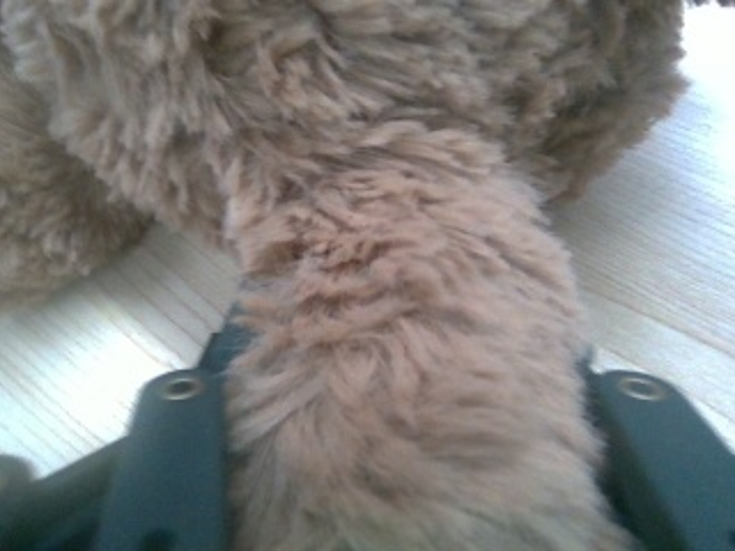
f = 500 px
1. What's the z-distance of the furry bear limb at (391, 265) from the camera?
Depth: 7.5 cm.
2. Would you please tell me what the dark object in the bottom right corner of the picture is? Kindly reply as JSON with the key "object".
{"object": "gripper finger"}
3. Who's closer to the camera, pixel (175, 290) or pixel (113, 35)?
Pixel (113, 35) is closer.
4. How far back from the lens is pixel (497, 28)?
I'd estimate 8.4 cm.
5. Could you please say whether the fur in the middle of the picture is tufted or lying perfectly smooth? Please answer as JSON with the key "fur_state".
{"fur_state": "tufted"}
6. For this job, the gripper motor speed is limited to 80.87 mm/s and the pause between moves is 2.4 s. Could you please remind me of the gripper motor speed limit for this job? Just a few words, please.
80.87 mm/s
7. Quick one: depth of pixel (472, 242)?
Approximately 7.8 cm.
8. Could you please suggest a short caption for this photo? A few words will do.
Brown plush toy up close
